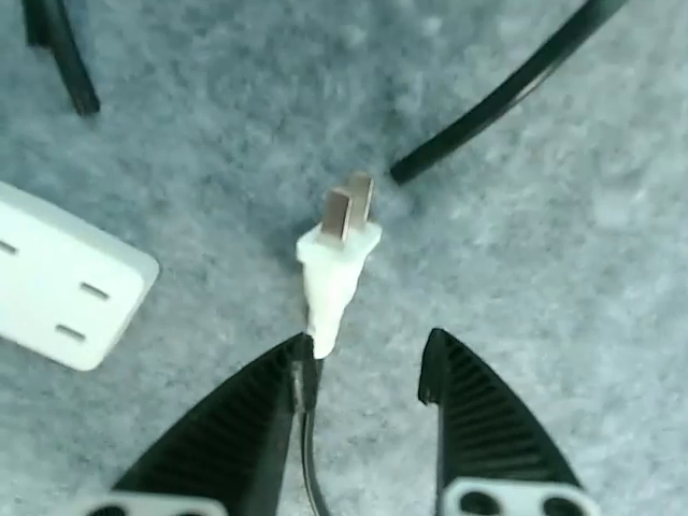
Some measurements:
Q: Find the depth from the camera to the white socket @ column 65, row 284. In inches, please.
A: 5.2 in
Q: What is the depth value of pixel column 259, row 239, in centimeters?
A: 13.1 cm
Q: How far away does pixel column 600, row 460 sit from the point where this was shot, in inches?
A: 6.3 in
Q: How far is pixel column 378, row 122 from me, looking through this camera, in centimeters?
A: 11.9 cm
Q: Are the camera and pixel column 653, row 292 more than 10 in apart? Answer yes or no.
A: no
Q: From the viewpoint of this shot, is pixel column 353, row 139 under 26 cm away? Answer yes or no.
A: yes
